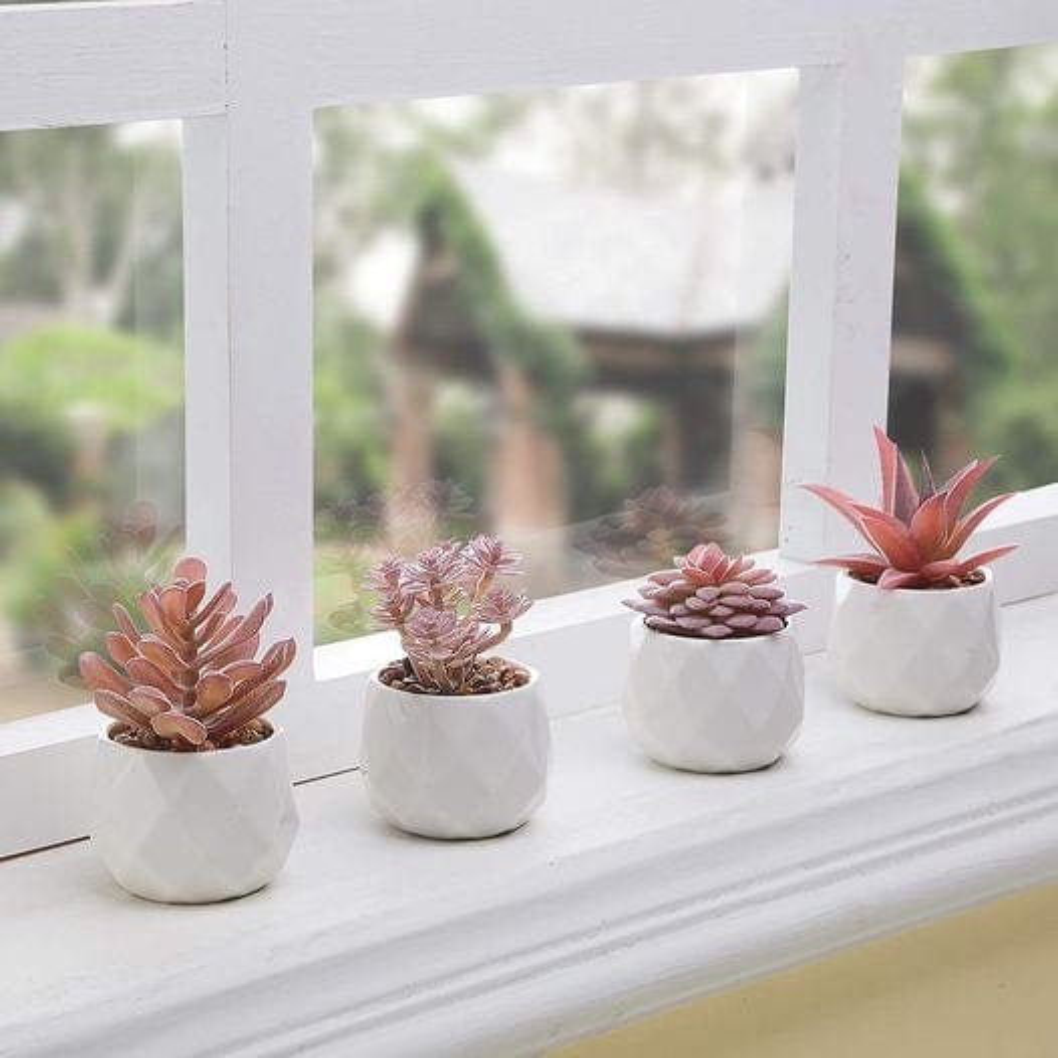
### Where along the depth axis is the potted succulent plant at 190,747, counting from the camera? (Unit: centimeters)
About 125.9 centimeters

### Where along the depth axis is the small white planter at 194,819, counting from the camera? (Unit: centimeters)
About 125.5 centimeters

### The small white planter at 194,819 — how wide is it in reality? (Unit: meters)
About 0.080 meters

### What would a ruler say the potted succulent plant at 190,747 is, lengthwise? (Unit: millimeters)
About 135 millimeters

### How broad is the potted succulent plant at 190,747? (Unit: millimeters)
About 73 millimeters

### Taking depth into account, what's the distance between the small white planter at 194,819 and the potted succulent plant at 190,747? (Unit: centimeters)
About 2.8 centimeters

